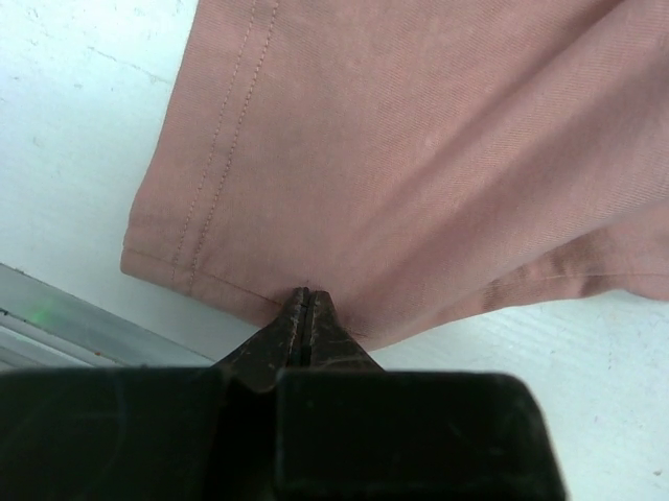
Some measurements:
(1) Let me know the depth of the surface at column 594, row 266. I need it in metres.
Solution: 0.136
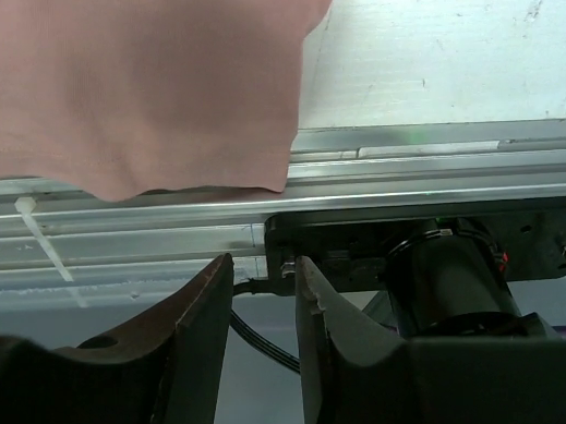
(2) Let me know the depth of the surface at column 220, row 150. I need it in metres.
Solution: 0.200
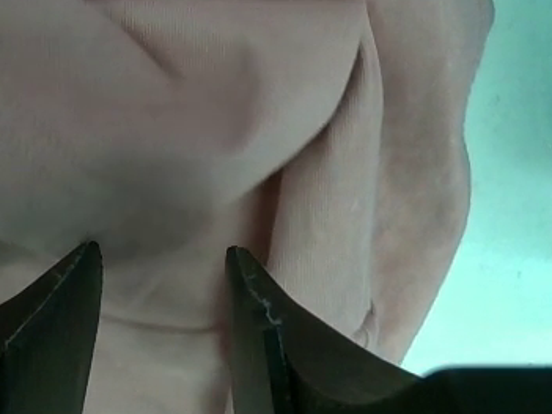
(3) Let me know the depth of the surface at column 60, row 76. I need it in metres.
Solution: 0.135
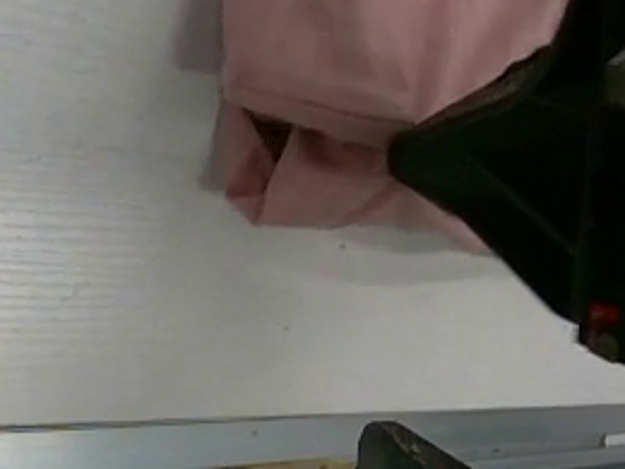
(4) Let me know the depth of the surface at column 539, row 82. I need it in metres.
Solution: 0.242
